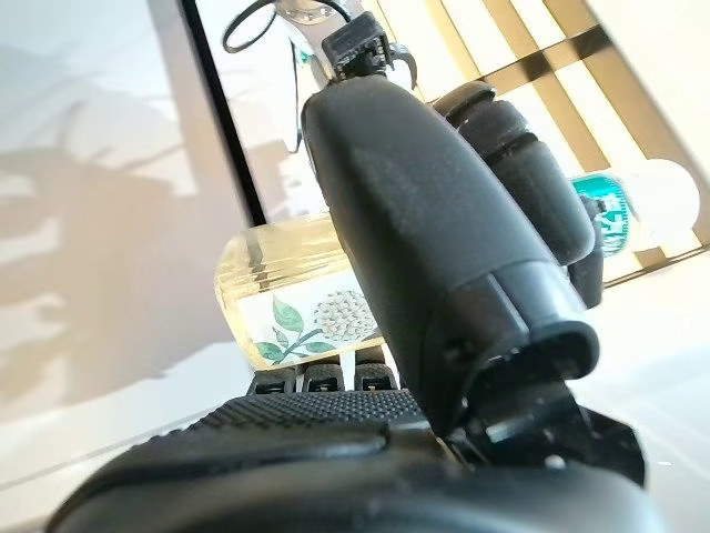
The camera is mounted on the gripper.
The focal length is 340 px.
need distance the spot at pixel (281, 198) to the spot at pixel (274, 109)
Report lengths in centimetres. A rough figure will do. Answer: 9 centimetres
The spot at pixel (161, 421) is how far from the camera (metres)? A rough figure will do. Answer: 0.34 metres
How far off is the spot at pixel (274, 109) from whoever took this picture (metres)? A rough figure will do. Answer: 0.33 metres
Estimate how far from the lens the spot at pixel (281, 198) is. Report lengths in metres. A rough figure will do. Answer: 0.32 metres
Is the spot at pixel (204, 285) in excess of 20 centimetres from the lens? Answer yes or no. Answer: yes
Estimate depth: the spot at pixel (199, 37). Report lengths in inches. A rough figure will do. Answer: 15 inches
